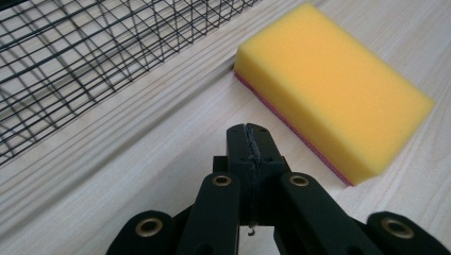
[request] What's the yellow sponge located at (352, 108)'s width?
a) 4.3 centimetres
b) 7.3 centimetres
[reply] b)
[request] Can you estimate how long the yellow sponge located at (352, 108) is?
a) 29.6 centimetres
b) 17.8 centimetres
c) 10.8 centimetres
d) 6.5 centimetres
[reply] c)
